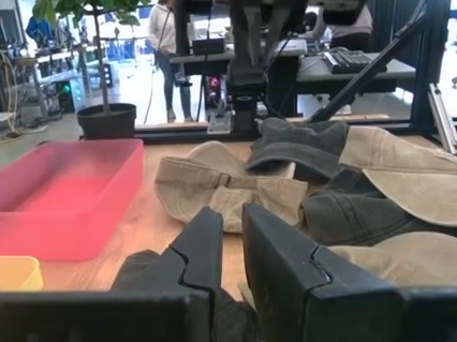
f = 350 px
Which side border of the image, left or right, has less space between it and the tan hat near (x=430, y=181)?
=> Right
If the gripper swept sideways toward the tan hat, which of its sides, left or right, would the gripper reach last, as seen from the camera?
=> Right
Nudging the pink bin near (x=8, y=222) so it sits nearer the image's vertical centre line means moving it which way, left or right?
=> Right
